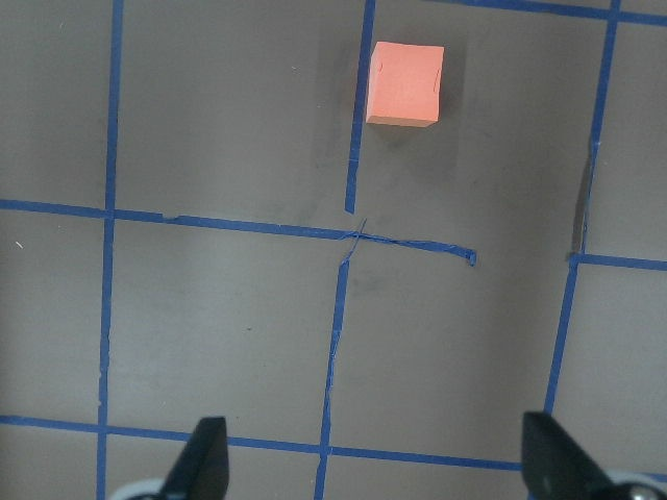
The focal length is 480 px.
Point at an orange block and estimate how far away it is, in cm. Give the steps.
Position in the image: (403, 83)
Edges: (369, 81), (439, 87)
Size in pixels = √((439 - 369)² + (87 - 81)²) = 70 px
Physical size ≈ 6.1 cm
Distance = focal length · physical size / size in pixels = 480 · 6.1 / 70 = 41.8 cm
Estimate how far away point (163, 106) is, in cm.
48.3
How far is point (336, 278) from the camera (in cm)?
50.8
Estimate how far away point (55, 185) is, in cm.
49.6
